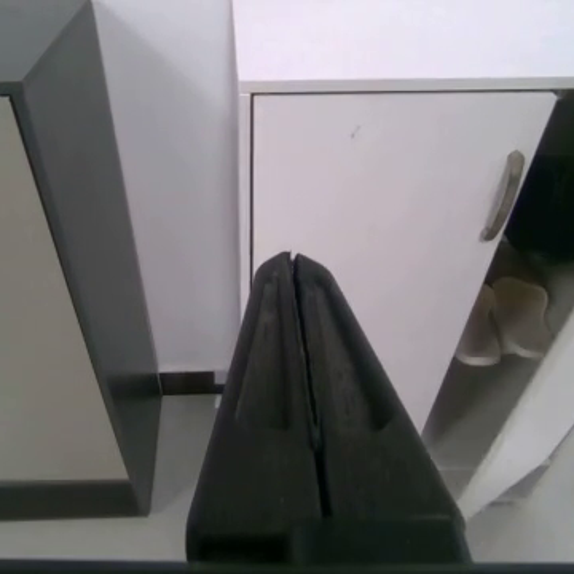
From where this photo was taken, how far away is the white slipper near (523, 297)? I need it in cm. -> Measured from the camera, the white slipper near (523, 297) is 79.6 cm away.
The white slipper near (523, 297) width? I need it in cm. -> The real width of the white slipper near (523, 297) is roughly 6.9 cm.
